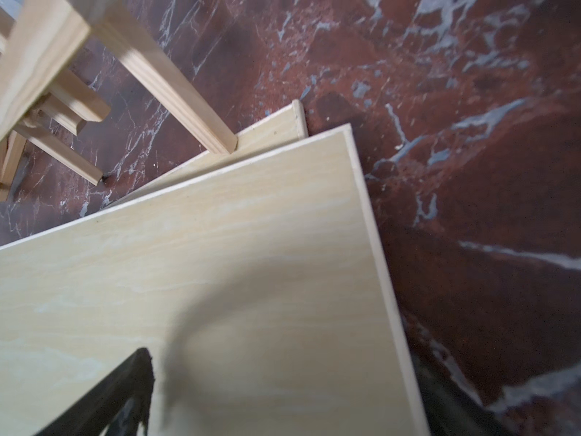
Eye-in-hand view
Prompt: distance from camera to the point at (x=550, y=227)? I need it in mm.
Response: About 86 millimeters.

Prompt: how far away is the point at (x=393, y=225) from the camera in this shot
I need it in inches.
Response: About 4.3 inches.

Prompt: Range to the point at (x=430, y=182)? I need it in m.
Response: About 0.104 meters.

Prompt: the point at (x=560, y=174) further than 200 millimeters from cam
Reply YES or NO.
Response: NO.

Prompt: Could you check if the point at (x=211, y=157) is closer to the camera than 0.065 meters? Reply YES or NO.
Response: NO.

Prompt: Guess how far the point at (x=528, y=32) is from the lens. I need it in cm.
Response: About 9.6 centimeters.

